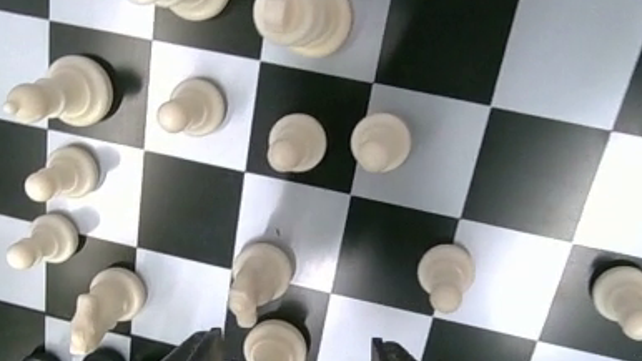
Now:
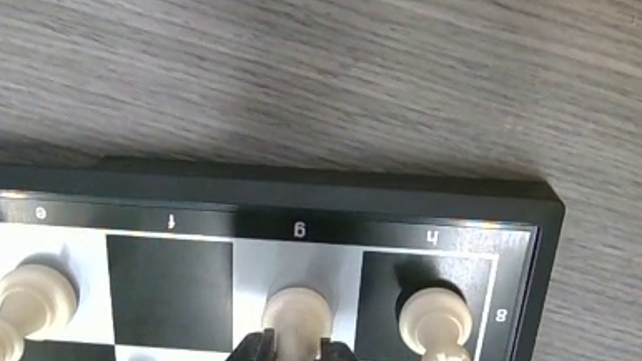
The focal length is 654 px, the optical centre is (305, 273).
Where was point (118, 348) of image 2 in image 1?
[376, 88]
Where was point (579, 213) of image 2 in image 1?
out of view
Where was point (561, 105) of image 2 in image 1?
out of view
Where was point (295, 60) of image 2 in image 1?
out of view
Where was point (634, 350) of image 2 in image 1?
out of view
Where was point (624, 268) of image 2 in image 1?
out of view
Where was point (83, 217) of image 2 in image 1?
out of view
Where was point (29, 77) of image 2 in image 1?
out of view
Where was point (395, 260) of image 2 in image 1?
out of view
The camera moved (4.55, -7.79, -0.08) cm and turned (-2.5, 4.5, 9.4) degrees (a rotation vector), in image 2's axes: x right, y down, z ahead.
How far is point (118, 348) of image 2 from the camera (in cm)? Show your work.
Match in image 1: (376, 88)
Lens distortion: small
With the camera's turn undone = (376, 88) rotated by (2.5, -4.5, -9.4) degrees = (291, 53)
Parallax in y = 53 - 348 = -295 px
Pixels from centre = 53 - 273 = -220 px
Depth = (focal length * move down - pixels from centre * move ahead) / parallax = (654 * (-7.79) - (-220) * (-0.08)) / (-295) = (-5094.66 - 17.6) / (-295) = -5112.26 / (-295) = 17.3 cm
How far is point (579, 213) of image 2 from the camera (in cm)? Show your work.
Match in image 1: out of view, so can't triangulate
Depth ~ 16.7 cm
